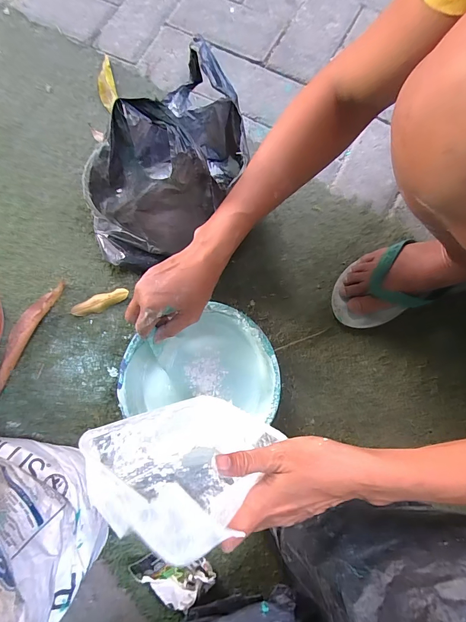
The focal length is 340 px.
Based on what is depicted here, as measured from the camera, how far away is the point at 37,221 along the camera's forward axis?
54.8 cm

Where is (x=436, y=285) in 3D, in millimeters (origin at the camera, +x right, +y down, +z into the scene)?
(284, -35, 470)

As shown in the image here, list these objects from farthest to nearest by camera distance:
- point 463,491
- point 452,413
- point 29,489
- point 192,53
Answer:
point 452,413 → point 192,53 → point 29,489 → point 463,491

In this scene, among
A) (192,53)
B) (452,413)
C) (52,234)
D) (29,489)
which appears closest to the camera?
(29,489)

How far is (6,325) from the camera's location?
1.668ft

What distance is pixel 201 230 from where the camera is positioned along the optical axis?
14.13 inches

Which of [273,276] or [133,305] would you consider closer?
[133,305]

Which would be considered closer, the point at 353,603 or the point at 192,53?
the point at 353,603

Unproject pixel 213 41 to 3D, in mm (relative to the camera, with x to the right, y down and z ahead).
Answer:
(-36, -495, 618)

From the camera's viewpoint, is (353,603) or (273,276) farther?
(273,276)

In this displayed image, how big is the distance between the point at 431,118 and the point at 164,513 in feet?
0.890

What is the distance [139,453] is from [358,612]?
0.215 m

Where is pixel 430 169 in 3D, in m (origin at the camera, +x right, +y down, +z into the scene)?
(0.105, -0.076, 0.180)

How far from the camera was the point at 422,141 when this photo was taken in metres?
0.175

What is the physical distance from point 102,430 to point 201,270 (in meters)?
0.178

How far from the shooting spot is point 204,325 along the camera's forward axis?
1.526 feet

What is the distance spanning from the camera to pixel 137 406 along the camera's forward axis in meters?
0.430

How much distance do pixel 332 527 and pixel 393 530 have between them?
0.060 m

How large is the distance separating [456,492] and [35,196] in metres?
0.670

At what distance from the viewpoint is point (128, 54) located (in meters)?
0.622

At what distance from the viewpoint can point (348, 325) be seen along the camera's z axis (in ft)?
1.616

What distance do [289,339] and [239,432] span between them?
0.185 metres

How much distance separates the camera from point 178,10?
63.7 centimetres
